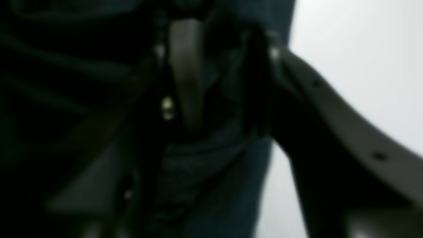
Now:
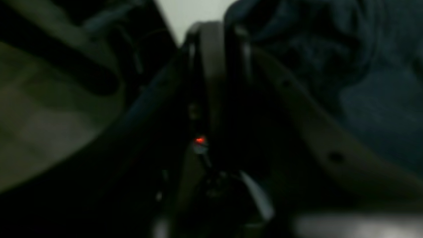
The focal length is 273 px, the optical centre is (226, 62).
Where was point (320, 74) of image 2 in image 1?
[38, 89]
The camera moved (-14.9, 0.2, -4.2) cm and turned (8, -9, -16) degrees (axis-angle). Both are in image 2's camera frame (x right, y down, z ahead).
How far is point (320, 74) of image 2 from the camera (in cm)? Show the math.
Match in image 1: (38, 89)
Lens distortion: small
Without the rotation = (38, 89) rotated by (-8, 9, 16) degrees = (88, 80)
Shift in x = 88 - 320 = -232 px
Pixels from centre = 88 - 226 = -138 px
Depth = (focal length · move right - pixels from centre · move ahead) / shift = (273 · (-14.9) - (-138) · (-4.2)) / (-232) = (-4067.7 - 579.6) / (-232) = -4647.3 / (-232) = 20.0 cm
